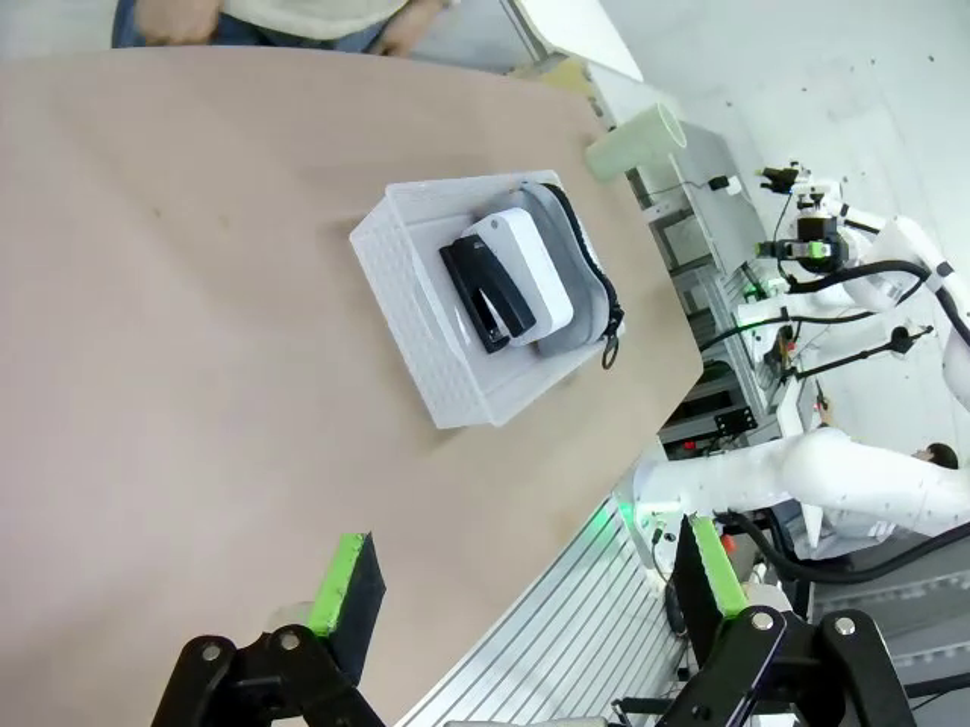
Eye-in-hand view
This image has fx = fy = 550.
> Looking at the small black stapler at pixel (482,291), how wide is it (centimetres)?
5.3 cm
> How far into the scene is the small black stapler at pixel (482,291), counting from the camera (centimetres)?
53.6 cm
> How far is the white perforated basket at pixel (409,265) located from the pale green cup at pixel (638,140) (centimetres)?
57.3 cm
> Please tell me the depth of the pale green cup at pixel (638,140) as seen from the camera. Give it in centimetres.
81.4 cm
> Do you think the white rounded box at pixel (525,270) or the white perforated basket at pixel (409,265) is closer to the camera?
the white perforated basket
